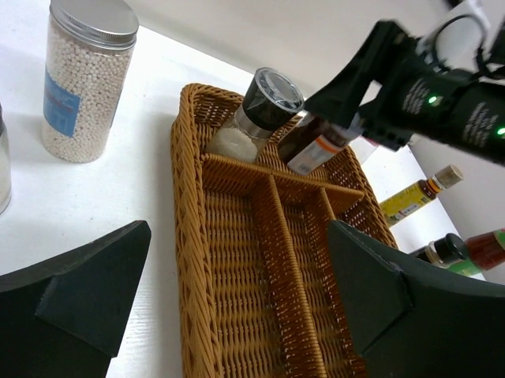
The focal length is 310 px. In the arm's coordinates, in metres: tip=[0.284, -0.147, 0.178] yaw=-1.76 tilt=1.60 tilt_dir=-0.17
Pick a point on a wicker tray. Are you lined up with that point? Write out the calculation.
Wicker tray: pixel (262, 311)
Going straight down, the gripper lands at: (139, 325)
Error right in the image ≈ 0.116 m
Error up in the image ≈ 0.031 m
Image right, in the arm's axes = (cos(yaw), sin(yaw)) = (cos(-1.76), sin(-1.76)) = (-0.188, -0.982)
Image up, in the arm's axes = (-sin(yaw), cos(yaw)) = (0.982, -0.188)
Move = error right × image right + error up × image up = 0.116 × (-0.188, -0.982) + 0.031 × (0.982, -0.188) = (0.009, -0.120) m
New position = tip + move = (0.284, -0.147) + (0.009, -0.120) = (0.293, -0.267) m
Distance to move = √(0.009² + (-0.120)²) = 0.120 m
Lined up (within 0.02 m)? 0.120 ≥ 0.02, so no
